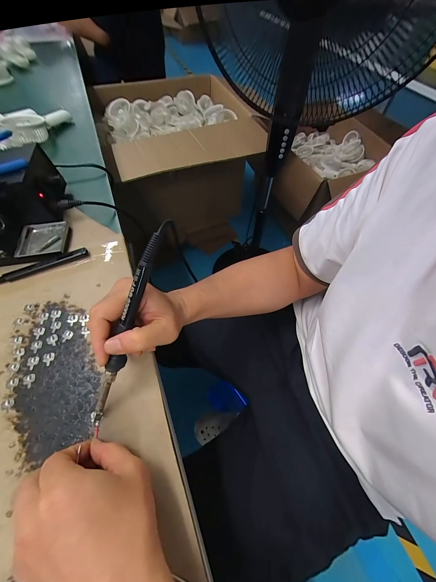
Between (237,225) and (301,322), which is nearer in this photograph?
(301,322)

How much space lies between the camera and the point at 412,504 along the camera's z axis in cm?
24.2

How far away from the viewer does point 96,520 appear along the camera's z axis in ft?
0.502

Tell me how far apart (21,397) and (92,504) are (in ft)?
0.585

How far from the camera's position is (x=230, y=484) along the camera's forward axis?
35.3 centimetres

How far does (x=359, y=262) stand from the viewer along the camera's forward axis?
0.247 metres

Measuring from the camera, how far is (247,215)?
1.318 m

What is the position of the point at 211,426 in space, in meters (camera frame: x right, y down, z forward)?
(-0.022, 0.432, 0.733)

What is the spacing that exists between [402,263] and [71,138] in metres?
0.792

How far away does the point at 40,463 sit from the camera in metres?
0.233

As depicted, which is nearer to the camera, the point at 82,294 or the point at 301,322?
the point at 82,294

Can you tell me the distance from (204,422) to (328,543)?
0.492m

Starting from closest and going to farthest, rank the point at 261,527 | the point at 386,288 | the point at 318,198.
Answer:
the point at 386,288 < the point at 261,527 < the point at 318,198

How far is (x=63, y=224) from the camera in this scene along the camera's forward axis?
0.390 metres

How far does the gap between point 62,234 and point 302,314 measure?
44.1 cm

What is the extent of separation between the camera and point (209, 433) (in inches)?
28.62

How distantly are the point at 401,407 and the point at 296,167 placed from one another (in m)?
1.075

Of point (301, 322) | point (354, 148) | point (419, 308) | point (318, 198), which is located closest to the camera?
point (419, 308)

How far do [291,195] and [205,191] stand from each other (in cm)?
46.6

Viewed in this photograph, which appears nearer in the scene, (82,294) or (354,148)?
(82,294)

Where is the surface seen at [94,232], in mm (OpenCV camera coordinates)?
(-212, -99, 393)

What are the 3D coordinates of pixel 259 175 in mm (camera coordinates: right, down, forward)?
(187, -528, 1049)

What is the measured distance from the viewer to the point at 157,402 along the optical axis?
261mm
